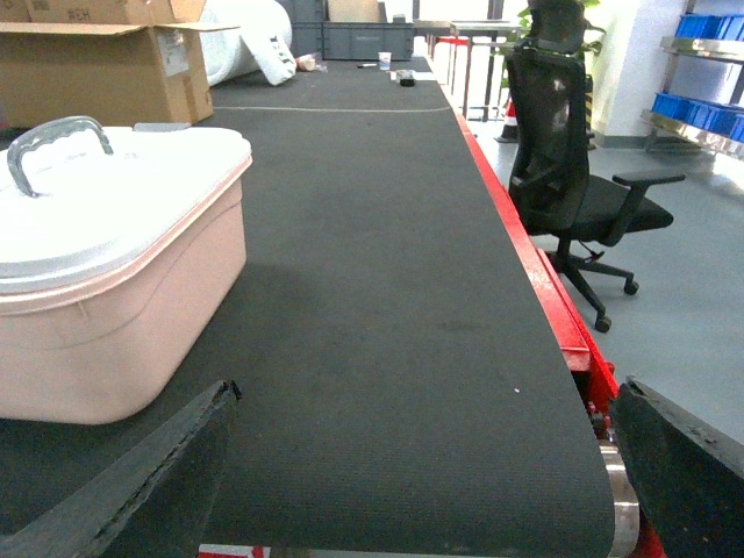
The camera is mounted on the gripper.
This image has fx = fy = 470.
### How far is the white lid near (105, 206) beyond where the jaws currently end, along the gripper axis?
241 mm.

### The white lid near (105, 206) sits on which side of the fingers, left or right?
Left.

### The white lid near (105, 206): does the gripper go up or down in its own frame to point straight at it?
Down.

